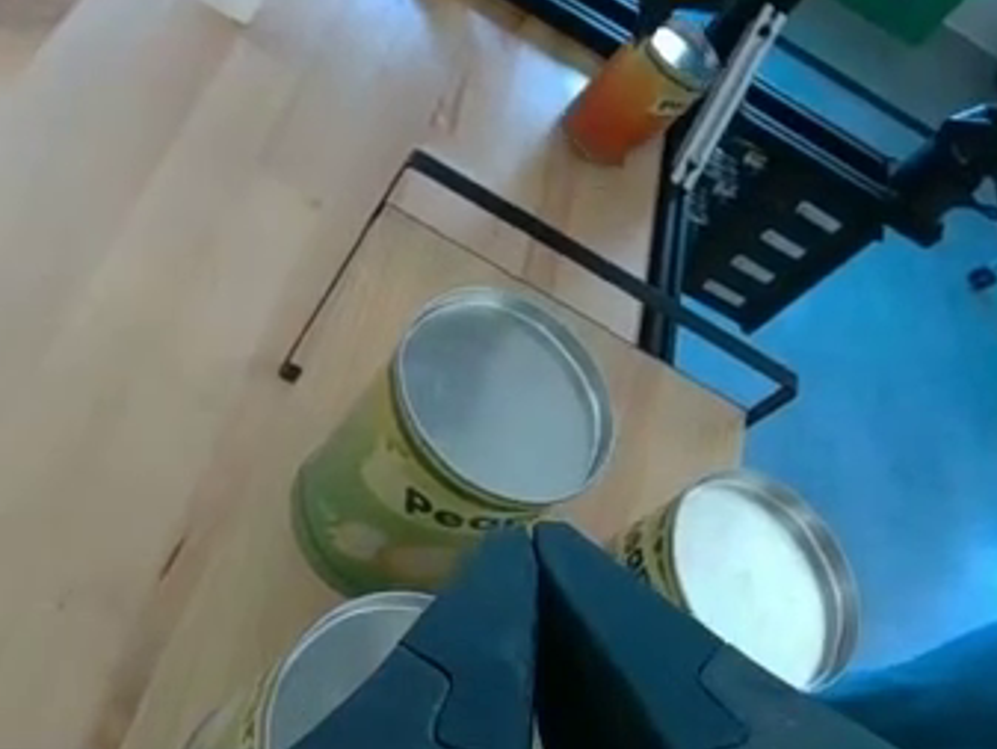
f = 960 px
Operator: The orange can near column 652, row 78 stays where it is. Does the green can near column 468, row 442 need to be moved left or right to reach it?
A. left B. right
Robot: B
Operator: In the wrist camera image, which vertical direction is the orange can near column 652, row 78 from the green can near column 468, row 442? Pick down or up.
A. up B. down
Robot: A
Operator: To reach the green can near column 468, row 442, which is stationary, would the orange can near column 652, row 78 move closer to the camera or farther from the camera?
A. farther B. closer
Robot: B
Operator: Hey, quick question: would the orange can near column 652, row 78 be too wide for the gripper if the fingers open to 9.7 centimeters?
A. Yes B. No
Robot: B
